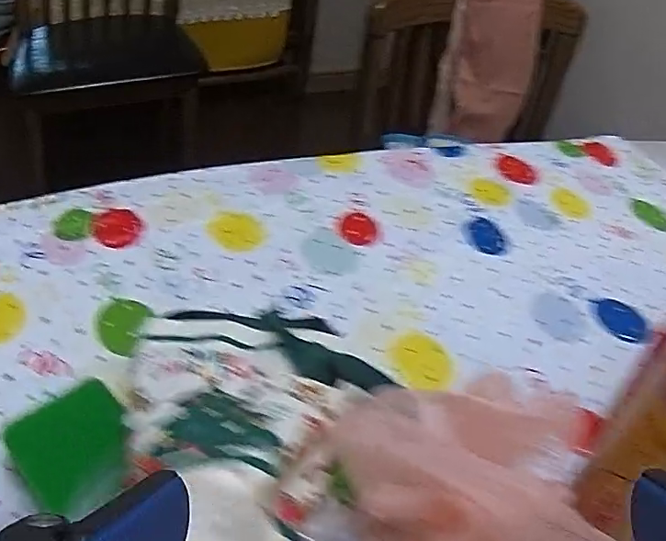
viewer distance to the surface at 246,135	195.7 cm
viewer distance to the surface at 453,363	45.6 cm
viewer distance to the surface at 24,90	131.6 cm
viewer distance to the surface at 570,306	51.8 cm
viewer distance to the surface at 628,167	70.0 cm
